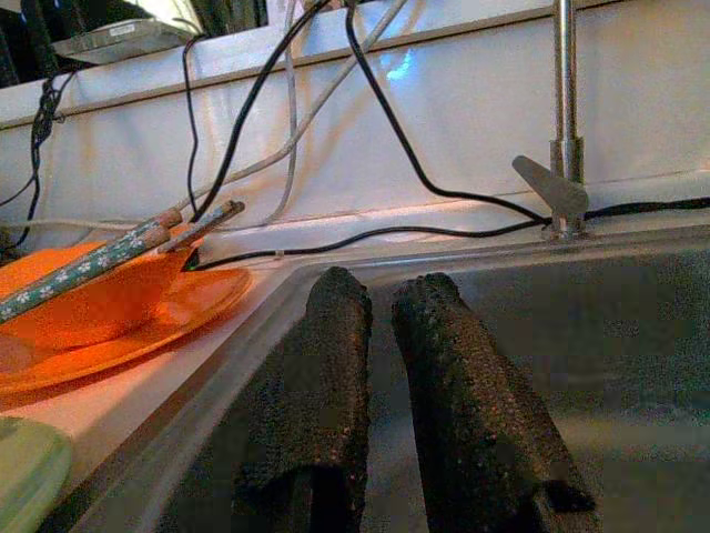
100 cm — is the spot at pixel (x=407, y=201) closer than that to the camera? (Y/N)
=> Y
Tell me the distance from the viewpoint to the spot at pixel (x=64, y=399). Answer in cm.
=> approximately 25.8 cm
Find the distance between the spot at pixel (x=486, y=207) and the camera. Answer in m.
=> approximately 0.442 m
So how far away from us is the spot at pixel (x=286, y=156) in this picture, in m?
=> approximately 0.470 m
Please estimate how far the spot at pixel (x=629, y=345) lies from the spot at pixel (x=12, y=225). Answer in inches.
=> approximately 27.1 in
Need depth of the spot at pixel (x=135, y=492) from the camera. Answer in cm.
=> approximately 17.2 cm
